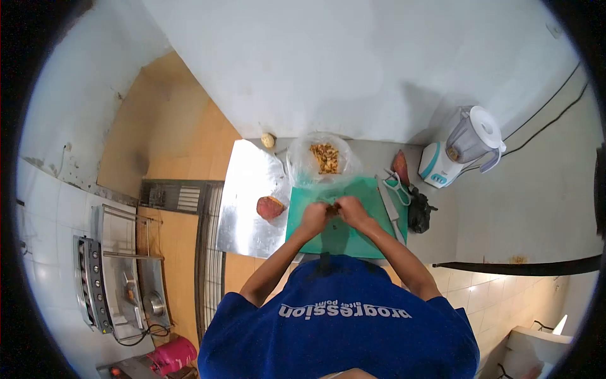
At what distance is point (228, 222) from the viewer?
72.9 centimetres

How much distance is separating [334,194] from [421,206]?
1.084 ft

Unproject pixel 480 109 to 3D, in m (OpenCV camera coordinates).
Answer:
(0.495, -0.243, 0.368)

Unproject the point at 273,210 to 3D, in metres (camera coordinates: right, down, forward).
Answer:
(-0.140, 0.067, 0.671)

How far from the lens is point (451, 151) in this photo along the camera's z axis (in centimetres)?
55.7

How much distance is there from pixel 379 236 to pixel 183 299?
192.3 centimetres

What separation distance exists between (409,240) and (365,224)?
0.424 m

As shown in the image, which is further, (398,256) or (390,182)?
(390,182)

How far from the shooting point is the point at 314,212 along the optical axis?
566mm

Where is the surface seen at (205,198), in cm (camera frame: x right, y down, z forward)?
(-102.5, 6.2, 163.7)

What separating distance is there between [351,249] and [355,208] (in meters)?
0.191

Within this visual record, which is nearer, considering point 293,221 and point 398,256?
point 398,256

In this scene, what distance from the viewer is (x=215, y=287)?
1403 millimetres

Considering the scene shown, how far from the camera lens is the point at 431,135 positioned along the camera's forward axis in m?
0.677

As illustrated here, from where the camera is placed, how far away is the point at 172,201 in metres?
1.811

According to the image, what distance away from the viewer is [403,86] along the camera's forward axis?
47.2cm

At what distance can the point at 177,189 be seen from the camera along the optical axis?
1.826 meters

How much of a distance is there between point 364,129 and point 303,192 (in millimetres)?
339

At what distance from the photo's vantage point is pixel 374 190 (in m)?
0.713

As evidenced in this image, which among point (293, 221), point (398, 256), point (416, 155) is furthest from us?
point (416, 155)

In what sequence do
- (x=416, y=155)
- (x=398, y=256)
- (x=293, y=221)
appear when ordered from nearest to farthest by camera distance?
(x=398, y=256), (x=293, y=221), (x=416, y=155)

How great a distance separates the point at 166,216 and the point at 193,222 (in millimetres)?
510
